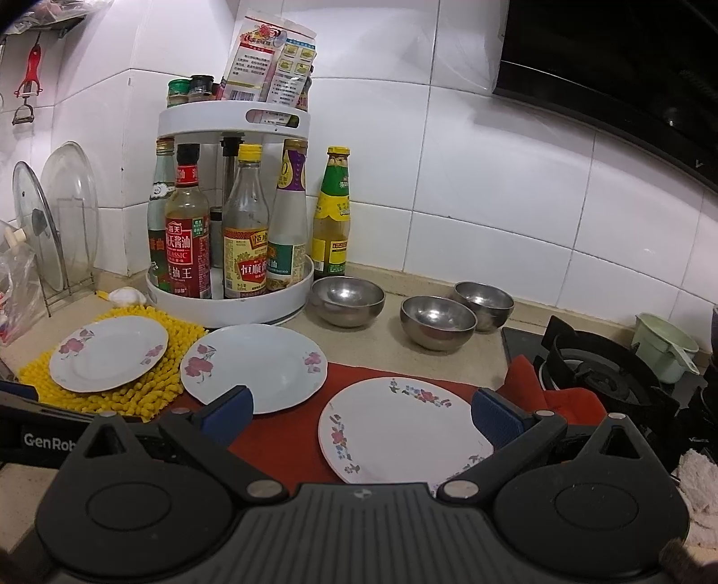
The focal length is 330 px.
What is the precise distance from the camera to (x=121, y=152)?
412 mm

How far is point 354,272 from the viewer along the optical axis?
2.237 feet

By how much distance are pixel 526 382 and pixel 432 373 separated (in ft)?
0.440

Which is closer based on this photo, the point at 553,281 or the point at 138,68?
the point at 138,68

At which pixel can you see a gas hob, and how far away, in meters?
(601,368), 0.456 meters

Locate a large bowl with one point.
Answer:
[348,300]

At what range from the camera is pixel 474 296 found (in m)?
0.614

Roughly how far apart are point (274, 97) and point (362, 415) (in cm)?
41.9

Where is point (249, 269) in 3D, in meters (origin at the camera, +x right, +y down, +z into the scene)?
(-0.153, -0.058, 0.439)

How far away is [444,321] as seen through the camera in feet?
1.738

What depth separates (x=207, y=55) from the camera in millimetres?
485

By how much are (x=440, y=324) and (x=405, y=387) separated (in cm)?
16.9

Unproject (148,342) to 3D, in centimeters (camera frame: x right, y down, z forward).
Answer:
(-28.1, 4.0, 37.7)

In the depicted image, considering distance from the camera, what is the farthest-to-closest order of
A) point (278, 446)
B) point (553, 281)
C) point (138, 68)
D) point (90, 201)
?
point (553, 281), point (90, 201), point (138, 68), point (278, 446)

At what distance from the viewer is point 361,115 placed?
0.556m

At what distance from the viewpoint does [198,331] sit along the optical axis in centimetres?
41.8

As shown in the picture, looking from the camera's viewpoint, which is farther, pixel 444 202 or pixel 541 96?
pixel 444 202

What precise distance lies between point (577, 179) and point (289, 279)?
563 mm

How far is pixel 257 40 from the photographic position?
30.9cm
